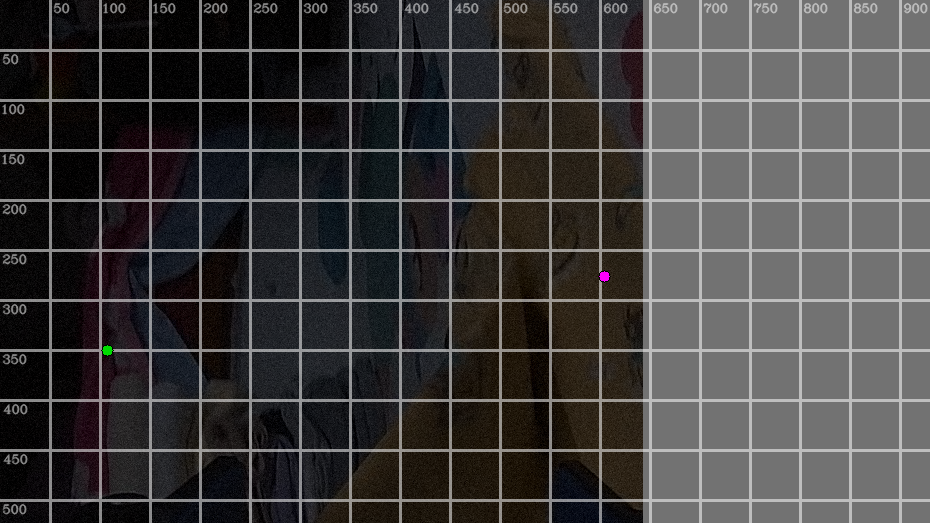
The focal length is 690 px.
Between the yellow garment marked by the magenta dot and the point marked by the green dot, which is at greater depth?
The point marked by the green dot
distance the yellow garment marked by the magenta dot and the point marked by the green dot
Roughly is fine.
Around 96 centimetres
